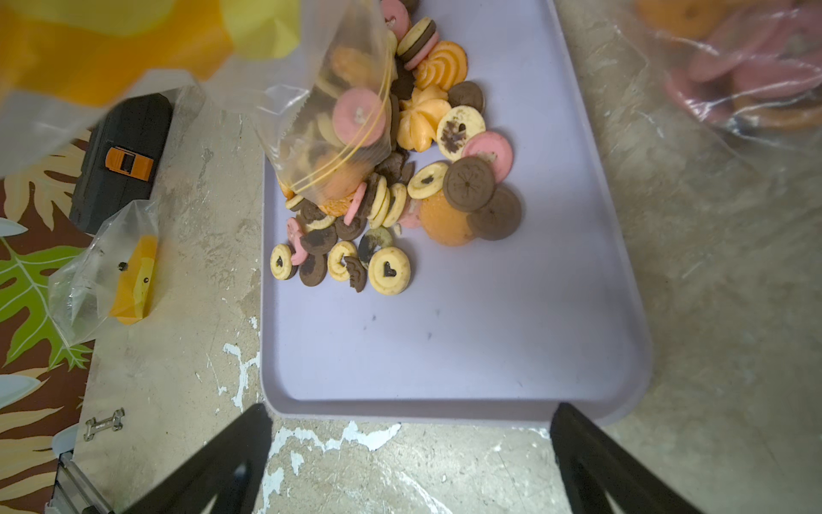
The distance from the gripper fingertips to the lilac tray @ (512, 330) is what?
1) 13.5 centimeters 2) 8.5 centimeters 3) 21.6 centimeters 4) 5.3 centimeters
2) 8.5 centimeters
